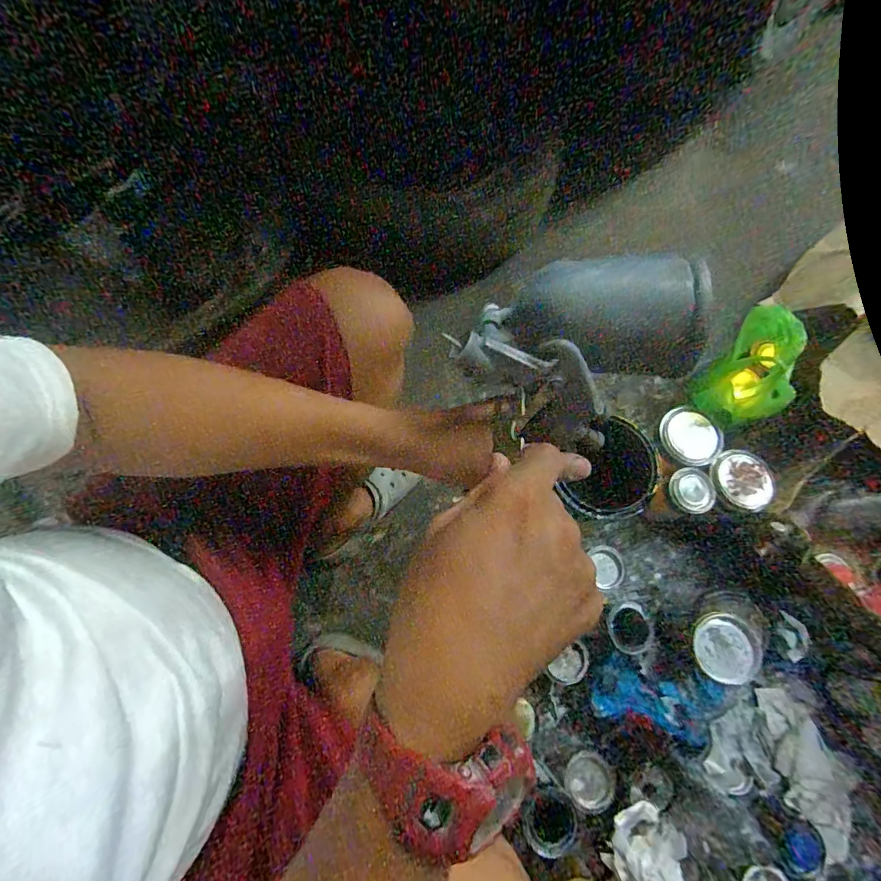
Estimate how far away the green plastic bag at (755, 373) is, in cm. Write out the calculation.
Edge pixels: (800, 319), (714, 422)
True span ≈ 22.7 cm
Span in pixels = √((800 - 714)² + (422 - 319)²) = 134 px
Focal length ≈ 460 px
Depth = focal length × true span / span in pixels = 460 × 22.7 / 134 = 77.9 cm
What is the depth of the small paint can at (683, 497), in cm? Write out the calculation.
Edge pixels: (650, 501), (717, 501)
True span ≈ 11.2 cm
Span in pixels = 717 - 650 = 67 px
Depth = focal length × true span / span in pixels = 460 × 11.2 / 67 = 76.9 cm
